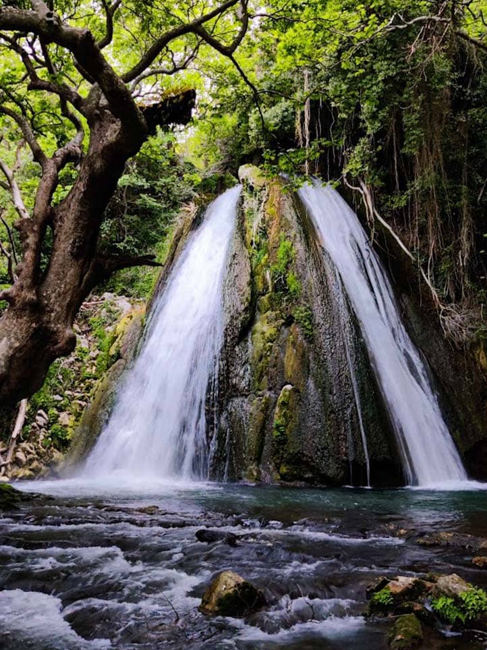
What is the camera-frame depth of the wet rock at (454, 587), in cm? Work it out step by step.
Edges: (435, 582), (471, 588)
Physical size across the view ~ 25.1 cm
Size in the image = sqrt((471 - 435)**2 + (588 - 582)**2) = 36 px
Focal length ~ 470 px
Depth = focal length * physical size / size in the image = 470 * 25.1 / 36 = 327.7 cm
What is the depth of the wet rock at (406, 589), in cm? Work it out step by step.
Edges: (386, 586), (431, 586)
Physical size across the view ~ 31.9 cm
Size in the image = 431 - 386 = 45 px
Depth = focal length * physical size / size in the image = 470 * 31.9 / 45 = 333.2 cm
